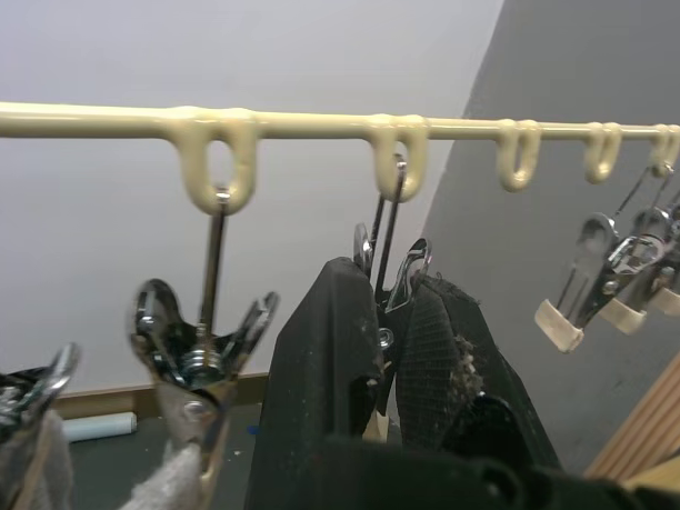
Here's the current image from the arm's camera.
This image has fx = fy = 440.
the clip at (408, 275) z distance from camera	10.2cm.
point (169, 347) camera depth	12.3cm.
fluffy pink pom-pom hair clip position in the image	No fluffy pink pom-pom hair clip in view.
